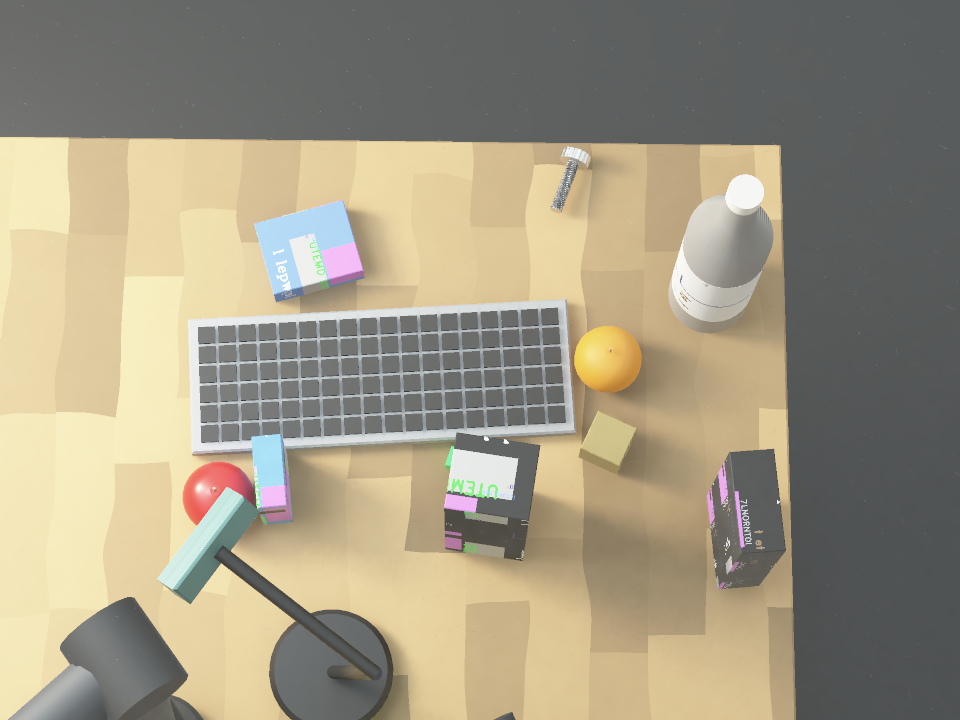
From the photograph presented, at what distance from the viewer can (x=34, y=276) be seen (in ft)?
7.271

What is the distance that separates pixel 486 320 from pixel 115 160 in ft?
1.292

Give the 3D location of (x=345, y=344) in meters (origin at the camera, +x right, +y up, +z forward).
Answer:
(-0.126, 0.015, 2.184)

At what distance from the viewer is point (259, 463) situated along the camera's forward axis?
208.9 centimetres

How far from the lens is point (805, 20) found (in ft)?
10.064

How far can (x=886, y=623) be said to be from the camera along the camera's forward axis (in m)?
2.863

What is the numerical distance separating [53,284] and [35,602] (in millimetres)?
304

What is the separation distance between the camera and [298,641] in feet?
6.927

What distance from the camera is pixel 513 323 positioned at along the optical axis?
7.189 ft

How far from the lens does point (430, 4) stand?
306.8cm

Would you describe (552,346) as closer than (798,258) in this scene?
Yes

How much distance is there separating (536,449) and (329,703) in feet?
1.051

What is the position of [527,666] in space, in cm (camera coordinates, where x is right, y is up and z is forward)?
(4.3, -28.0, 212.5)

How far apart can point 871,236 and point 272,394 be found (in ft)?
3.585

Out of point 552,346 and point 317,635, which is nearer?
point 317,635

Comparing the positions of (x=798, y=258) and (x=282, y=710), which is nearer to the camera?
(x=282, y=710)

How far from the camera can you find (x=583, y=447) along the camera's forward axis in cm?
213.8
